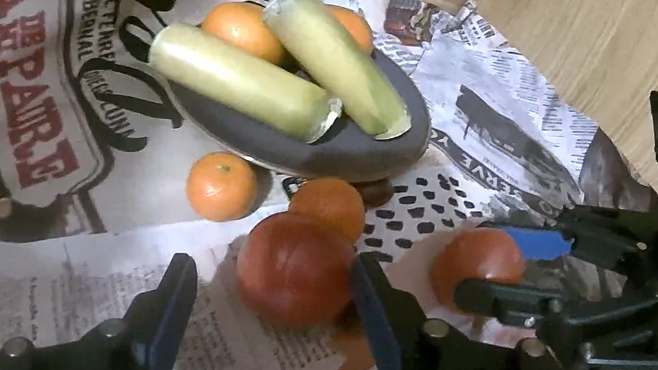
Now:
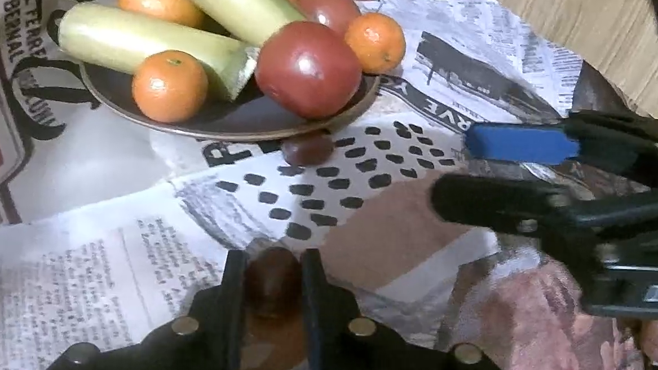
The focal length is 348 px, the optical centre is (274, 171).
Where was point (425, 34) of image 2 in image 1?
[463, 88]
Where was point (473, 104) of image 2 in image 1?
[500, 161]
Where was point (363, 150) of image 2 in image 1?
[414, 198]
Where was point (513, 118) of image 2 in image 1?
[531, 177]
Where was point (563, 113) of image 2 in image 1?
[574, 175]
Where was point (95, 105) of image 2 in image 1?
[177, 123]
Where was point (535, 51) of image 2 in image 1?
[556, 113]
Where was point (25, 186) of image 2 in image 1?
[108, 196]
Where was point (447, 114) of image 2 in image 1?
[479, 169]
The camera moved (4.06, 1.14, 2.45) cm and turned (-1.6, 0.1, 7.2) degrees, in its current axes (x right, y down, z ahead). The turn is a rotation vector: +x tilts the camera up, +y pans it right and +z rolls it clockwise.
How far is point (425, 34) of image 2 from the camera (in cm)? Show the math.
Same point in image 1: (463, 88)
Lens distortion: too large to triangulate
Estimated depth ≈ 29.6 cm
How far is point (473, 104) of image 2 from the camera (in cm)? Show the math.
Same point in image 1: (500, 161)
Lens distortion: too large to triangulate
Estimated depth ≈ 23.5 cm
